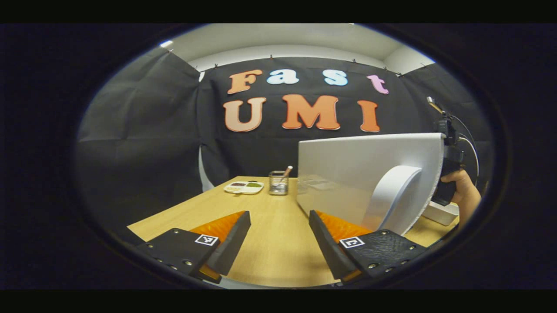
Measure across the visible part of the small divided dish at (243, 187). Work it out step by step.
Physical span ≈ 17.7 cm
Opposite edges: (223, 188), (263, 188)
Apparent span = 263 - 223 = 40 px
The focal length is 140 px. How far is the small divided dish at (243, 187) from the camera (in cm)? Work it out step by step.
Distance from the camera = focal length * physical span / apparent span = 140 * 17.7 / 40 = 62.0 cm
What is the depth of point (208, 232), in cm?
8.8
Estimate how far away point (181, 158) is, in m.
0.78
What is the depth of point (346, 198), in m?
0.17
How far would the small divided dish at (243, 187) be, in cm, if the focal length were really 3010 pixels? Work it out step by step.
Distance from the camera = focal length * physical span / apparent span = 3010 * 17.7 / 40 = 1331.9 cm
